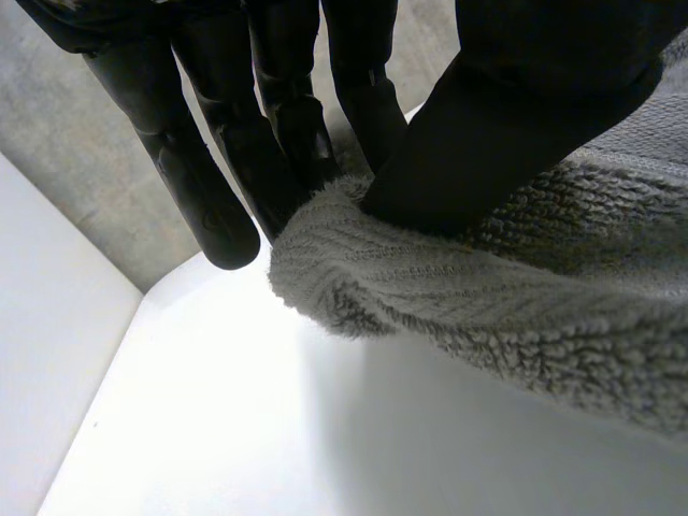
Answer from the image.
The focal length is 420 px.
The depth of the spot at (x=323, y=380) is 244 mm.
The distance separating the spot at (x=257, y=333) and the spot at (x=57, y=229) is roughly 401 mm.
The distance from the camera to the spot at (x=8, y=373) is 370 mm.
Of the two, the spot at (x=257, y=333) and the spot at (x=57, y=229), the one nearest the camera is the spot at (x=257, y=333).
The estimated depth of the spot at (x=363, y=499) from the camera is 170 mm.
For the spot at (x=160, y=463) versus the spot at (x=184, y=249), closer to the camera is the spot at (x=160, y=463).
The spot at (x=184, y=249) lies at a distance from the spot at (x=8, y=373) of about 319 mm.
